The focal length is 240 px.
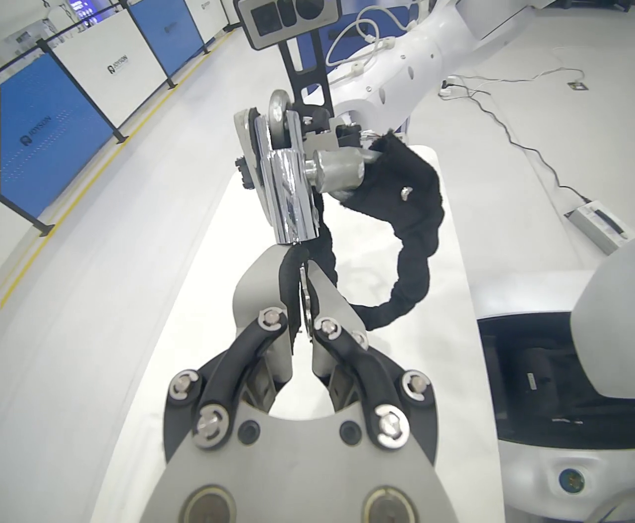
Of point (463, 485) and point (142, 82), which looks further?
point (142, 82)

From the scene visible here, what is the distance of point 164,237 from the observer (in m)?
1.68

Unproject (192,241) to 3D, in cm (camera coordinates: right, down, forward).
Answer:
(-74.4, -15.7, 158.5)

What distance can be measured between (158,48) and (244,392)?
16.561ft

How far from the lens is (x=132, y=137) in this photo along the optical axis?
9.376ft

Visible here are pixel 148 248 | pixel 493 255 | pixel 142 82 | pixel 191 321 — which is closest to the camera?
pixel 191 321

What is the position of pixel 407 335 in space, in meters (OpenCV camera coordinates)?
(0.169, 0.115, 0.380)

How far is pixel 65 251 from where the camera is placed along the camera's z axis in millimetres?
1876

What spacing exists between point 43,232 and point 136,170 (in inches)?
40.54

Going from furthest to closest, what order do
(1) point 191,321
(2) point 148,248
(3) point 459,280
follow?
(2) point 148,248
(1) point 191,321
(3) point 459,280

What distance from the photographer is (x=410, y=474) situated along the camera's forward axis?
5.1 cm

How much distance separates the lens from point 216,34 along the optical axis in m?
4.20

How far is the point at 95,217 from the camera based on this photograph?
204.3 cm

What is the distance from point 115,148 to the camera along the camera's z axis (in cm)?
278.8

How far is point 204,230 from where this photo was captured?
161.2 centimetres

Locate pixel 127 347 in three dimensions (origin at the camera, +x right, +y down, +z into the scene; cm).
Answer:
(-97.1, 45.7, 126.8)

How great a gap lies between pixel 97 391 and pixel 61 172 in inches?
95.46

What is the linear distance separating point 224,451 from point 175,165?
8.639 feet

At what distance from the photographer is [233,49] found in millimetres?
3850

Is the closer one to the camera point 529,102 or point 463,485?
point 463,485

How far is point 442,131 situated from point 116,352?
2.41m

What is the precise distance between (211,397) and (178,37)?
543.6 cm

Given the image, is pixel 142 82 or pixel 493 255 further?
pixel 142 82
